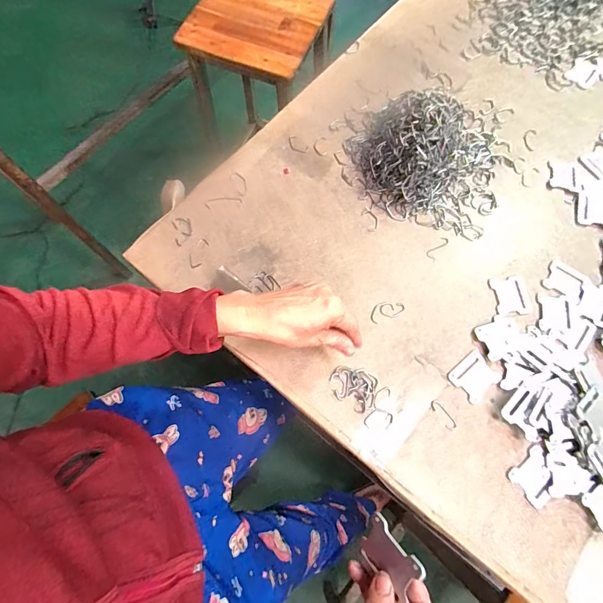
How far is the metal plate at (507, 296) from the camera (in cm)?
46.4
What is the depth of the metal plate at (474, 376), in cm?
42.9
